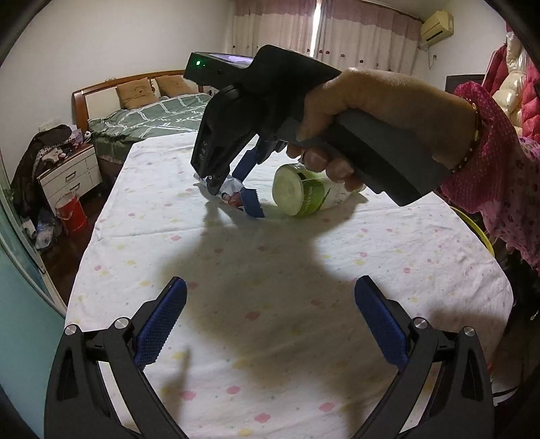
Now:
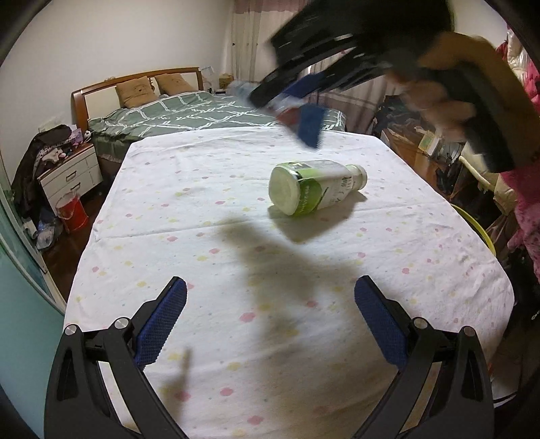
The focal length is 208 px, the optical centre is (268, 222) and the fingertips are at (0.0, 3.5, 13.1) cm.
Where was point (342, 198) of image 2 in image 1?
[344, 199]
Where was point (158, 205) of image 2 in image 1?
[160, 205]
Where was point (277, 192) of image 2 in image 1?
[280, 193]
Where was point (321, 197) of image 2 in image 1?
[324, 198]
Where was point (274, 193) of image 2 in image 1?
[278, 194]
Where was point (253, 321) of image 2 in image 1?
[258, 320]
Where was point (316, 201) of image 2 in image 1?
[319, 202]
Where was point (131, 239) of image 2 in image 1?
[134, 238]
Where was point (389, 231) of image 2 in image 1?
[389, 231]
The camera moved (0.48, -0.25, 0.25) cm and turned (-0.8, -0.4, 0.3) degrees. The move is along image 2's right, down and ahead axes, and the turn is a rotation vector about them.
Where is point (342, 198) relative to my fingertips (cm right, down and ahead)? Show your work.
Same point in image 1: (344, 199)
Lens distortion: small
With the camera's turn undone = (344, 199) rotated by (0.8, 0.4, -0.3) degrees = (346, 196)
Parallax in x = 346 − 342 = 4 px, too small to triangulate
Estimated depth ≈ 25.6 cm
Right of the camera ≈ 9.6 cm
Down from the camera ≈ -3.1 cm
Offset = (right, down, depth) − fingertips = (9.6, -3.1, 25.6) − (0.0, 3.5, 13.1) = (9.6, -6.6, 12.5) cm
Between the fingers? no
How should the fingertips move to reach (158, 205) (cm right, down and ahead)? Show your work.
Same point in image 1: (160, 205)
Lens distortion: too large to triangulate
Estimated depth ≈ 23.1 cm
Right of the camera ≈ -13.6 cm
Down from the camera ≈ -2.2 cm
Offset = (right, down, depth) − fingertips = (-13.6, -2.2, 23.1) − (0.0, 3.5, 13.1) = (-13.6, -5.7, 10.0) cm
Between the fingers? no
